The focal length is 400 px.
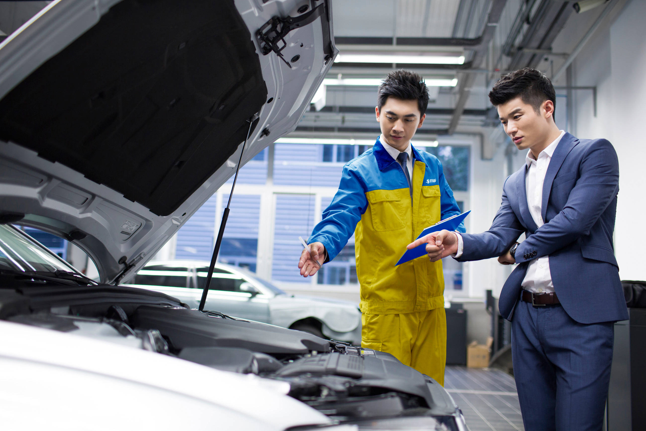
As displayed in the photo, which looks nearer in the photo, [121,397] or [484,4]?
[121,397]

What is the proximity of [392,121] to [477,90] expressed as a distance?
6.31 meters

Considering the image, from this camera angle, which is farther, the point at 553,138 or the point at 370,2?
the point at 370,2

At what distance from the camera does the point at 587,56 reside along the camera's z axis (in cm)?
486

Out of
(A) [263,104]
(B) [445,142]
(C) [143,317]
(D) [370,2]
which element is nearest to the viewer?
(C) [143,317]

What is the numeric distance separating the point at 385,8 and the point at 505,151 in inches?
115

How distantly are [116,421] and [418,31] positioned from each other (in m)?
5.97

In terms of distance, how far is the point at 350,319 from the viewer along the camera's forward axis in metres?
5.02

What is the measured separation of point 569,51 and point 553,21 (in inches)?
57.0

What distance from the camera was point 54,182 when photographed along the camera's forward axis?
1294mm

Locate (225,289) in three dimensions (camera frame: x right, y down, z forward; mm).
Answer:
(-1281, 968, 5285)

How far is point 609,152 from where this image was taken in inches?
53.4

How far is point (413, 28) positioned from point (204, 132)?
16.2ft

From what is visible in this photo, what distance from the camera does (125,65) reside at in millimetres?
1045

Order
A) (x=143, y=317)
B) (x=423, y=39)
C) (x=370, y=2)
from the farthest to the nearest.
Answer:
(x=370, y=2) → (x=423, y=39) → (x=143, y=317)

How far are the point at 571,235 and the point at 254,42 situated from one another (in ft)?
3.81

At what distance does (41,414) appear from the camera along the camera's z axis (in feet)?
2.02

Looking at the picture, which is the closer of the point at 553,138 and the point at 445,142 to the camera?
the point at 553,138

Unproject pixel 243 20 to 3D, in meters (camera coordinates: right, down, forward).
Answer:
(-0.21, -0.52, 1.08)

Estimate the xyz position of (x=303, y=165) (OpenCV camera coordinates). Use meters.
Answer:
(-0.39, -1.01, 8.09)

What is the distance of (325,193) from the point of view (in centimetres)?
790

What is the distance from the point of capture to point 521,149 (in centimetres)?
150

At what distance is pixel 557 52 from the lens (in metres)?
5.43
